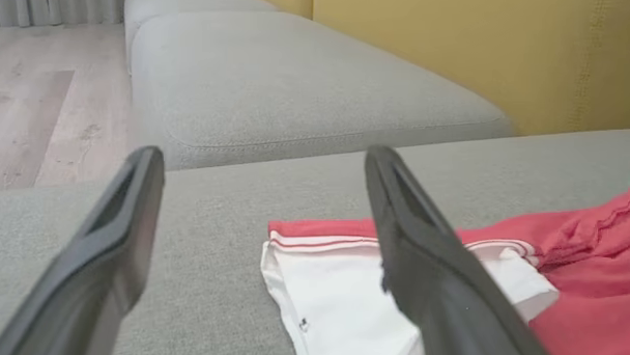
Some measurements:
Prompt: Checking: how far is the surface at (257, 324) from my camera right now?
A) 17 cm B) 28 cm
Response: B) 28 cm

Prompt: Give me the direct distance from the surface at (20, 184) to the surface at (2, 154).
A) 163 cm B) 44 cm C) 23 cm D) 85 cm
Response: C) 23 cm

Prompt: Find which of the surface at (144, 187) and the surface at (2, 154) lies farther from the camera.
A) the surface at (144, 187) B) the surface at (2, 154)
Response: B) the surface at (2, 154)

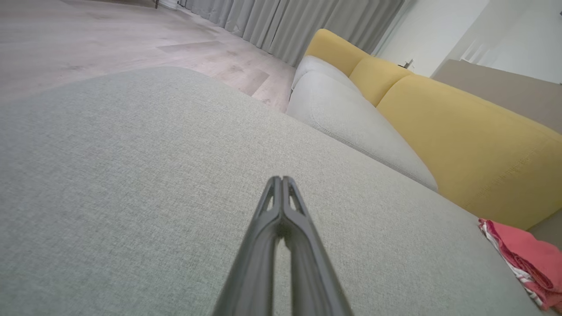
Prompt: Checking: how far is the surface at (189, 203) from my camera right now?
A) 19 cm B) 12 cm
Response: A) 19 cm

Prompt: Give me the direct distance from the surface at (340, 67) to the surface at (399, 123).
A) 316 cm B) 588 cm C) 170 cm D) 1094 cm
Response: C) 170 cm

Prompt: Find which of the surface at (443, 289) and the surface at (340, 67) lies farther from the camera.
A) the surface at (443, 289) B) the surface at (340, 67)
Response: B) the surface at (340, 67)

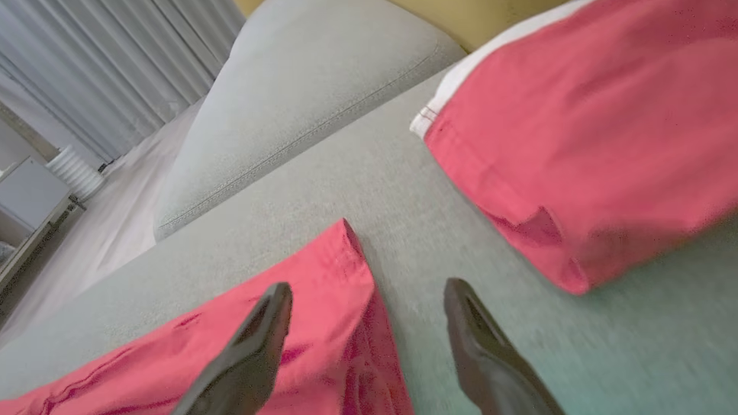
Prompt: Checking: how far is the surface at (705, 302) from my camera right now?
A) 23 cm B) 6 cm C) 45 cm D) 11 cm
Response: D) 11 cm

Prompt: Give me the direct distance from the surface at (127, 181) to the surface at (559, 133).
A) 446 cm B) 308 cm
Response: B) 308 cm

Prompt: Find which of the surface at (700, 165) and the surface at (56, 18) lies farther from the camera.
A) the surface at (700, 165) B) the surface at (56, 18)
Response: B) the surface at (56, 18)

